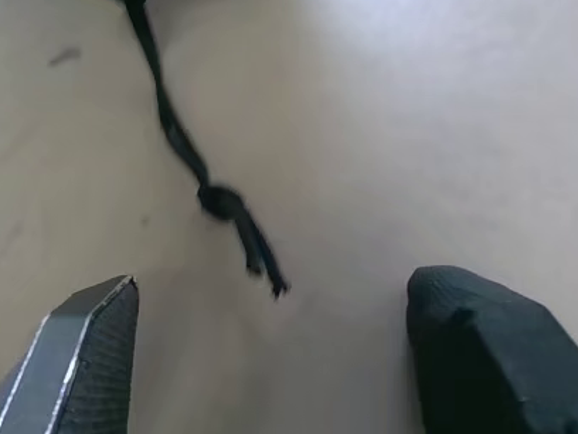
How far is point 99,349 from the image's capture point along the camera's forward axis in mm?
75

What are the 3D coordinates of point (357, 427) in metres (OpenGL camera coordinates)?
(0.011, -0.035, -0.093)

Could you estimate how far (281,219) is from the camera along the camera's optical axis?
11.1 centimetres

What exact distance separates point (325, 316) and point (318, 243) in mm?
15

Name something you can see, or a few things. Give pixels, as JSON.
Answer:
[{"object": "thin black drawstring cord", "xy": [201, 186]}]

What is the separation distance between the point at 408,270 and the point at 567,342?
3.8 centimetres

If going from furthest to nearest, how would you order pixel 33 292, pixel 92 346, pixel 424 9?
1. pixel 424 9
2. pixel 33 292
3. pixel 92 346

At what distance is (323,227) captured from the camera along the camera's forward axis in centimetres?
11.1

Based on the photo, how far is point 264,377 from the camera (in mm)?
96

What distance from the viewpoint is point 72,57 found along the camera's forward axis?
5.07 inches

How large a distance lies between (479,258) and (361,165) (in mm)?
29

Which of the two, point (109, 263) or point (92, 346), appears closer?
point (92, 346)

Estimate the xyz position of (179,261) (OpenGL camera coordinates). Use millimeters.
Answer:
(-21, -9, -106)

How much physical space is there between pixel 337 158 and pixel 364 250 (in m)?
0.02

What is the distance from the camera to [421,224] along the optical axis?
11.2cm

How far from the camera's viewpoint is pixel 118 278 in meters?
0.10

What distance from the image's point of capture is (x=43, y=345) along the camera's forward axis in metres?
0.07

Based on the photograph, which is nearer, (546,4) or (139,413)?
(139,413)
